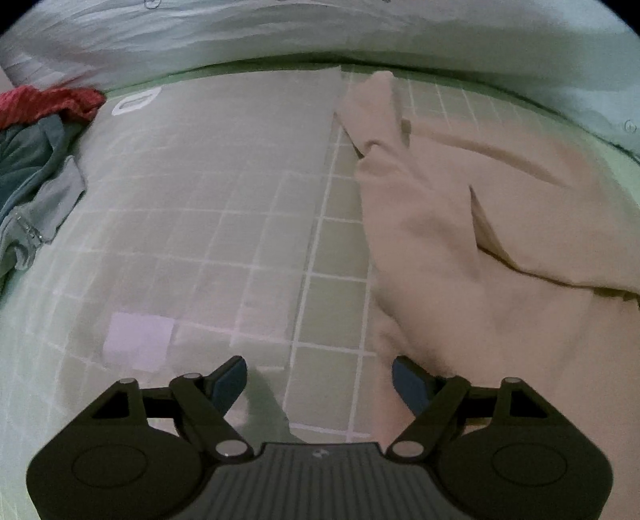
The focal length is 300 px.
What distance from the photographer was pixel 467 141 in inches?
9.81

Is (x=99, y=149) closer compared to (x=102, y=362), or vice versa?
(x=102, y=362)

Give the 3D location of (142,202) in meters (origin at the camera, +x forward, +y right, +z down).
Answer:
(0.232, -0.163, -0.081)

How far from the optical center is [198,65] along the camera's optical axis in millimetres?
330

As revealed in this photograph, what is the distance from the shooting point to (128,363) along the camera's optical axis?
0.167 metres

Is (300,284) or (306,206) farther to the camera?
(306,206)

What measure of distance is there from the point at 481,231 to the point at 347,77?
11.03 inches

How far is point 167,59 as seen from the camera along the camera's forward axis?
0.309 meters

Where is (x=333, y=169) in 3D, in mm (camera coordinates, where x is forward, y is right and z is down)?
(231, 11, -99)

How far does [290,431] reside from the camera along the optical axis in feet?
0.485

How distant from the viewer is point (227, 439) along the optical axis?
0.063m

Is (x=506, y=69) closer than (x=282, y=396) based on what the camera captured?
No

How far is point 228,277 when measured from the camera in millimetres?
191

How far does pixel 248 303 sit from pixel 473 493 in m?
0.162

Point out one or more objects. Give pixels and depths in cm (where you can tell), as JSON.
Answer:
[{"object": "beige garment", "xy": [480, 248]}, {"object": "red cloth", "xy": [48, 102]}, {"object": "green checked sheet", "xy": [332, 240], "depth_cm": 20.0}, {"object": "grey-blue garment", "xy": [32, 180]}]

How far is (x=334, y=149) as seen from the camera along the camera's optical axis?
0.799ft

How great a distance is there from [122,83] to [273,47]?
299 mm

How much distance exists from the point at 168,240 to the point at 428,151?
0.236 meters
